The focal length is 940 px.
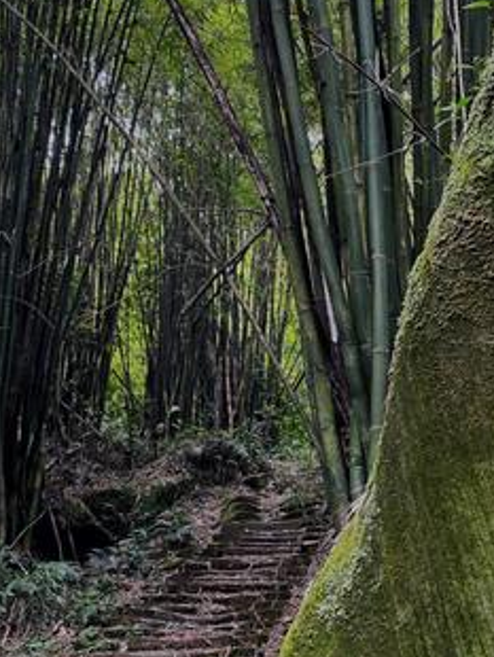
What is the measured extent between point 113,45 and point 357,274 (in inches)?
132

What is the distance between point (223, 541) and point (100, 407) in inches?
87.8

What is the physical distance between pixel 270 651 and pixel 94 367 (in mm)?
4277

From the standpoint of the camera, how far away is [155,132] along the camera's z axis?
8000mm

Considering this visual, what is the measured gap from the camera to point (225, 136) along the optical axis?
8.28 m

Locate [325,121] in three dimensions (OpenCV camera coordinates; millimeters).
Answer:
(216, -560, 2582)

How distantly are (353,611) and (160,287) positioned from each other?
7.61 meters

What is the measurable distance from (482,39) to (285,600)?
9.09ft

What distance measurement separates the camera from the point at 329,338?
8.49 feet

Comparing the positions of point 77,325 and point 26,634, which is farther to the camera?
point 77,325

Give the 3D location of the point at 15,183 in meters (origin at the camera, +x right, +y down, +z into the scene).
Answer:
(-1.07, -0.67, 4.55)

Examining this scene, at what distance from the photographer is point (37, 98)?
4597mm

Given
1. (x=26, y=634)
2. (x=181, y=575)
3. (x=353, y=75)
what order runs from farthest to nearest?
(x=181, y=575)
(x=26, y=634)
(x=353, y=75)

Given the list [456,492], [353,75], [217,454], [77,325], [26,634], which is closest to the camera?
[456,492]

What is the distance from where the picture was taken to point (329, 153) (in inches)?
104

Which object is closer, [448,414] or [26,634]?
[448,414]

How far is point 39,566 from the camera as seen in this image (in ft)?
14.7

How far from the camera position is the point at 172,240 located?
8.46 meters

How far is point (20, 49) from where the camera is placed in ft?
14.7

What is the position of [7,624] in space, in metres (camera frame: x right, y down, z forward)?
(-1.01, 1.26, 4.05)

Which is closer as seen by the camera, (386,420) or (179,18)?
(386,420)

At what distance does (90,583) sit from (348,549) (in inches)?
154

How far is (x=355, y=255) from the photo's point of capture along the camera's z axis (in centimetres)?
246
